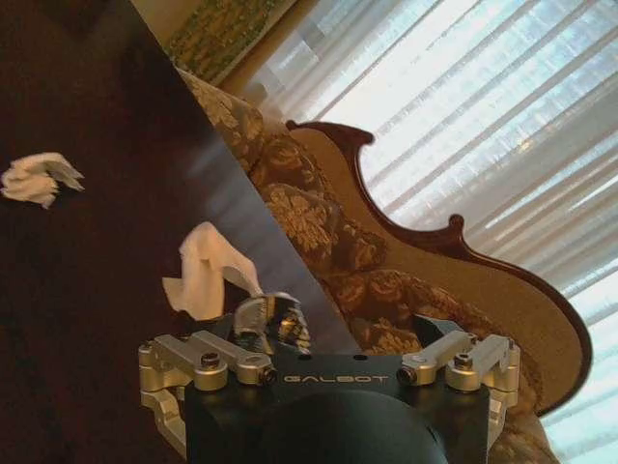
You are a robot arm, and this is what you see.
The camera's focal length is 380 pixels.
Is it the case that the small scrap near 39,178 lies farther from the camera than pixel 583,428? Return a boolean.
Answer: false
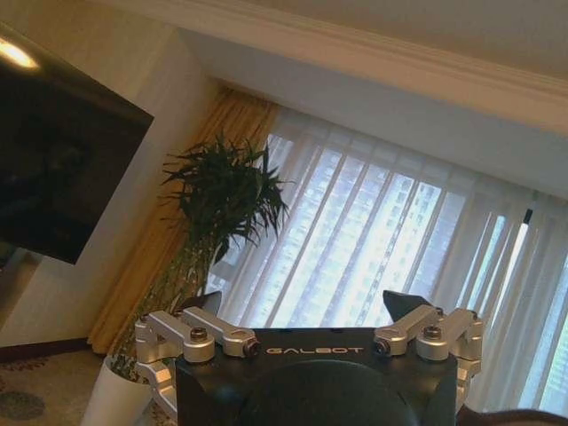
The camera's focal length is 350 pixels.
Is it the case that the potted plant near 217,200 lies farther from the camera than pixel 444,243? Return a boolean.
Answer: false
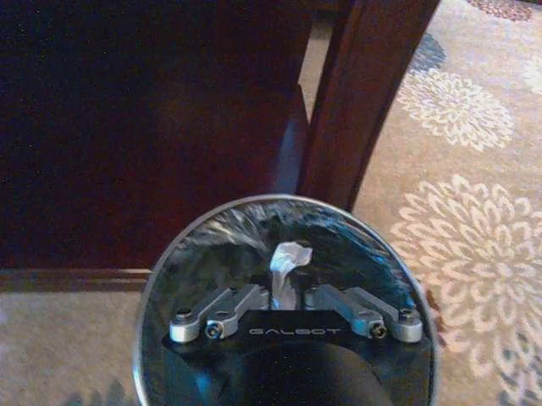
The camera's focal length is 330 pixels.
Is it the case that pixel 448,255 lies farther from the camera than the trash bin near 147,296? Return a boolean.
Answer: true
